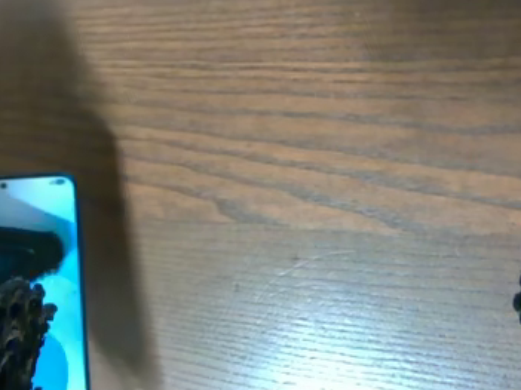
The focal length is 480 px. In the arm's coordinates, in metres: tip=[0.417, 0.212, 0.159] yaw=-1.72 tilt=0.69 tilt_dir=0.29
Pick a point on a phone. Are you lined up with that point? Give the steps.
Phone: pixel (27, 202)
Spot straight below the gripper: (370, 254)
Gap right in the picture ≈ -0.164 m
Gap up in the picture ≈ 0.025 m
Picture right, in the arm's axes = (cos(yaw), sin(yaw)) = (cos(-1.72), sin(-1.72)) = (-0.149, -0.989)
Picture up, in the arm's axes = (-sin(yaw), cos(yaw)) = (0.989, -0.149)
Move = gap right · picture right + gap up · picture up = -0.164 · (-0.149, -0.989) + 0.025 · (0.989, -0.149) = (0.049, 0.158) m
Goal = tip + move = (0.417, 0.212) + (0.049, 0.158) = (0.466, 0.370) m
Length of the move = √(0.049² + 0.158²) = 0.165 m
Lined up (within 0.02 m)? 0.165 ≥ 0.02, so no
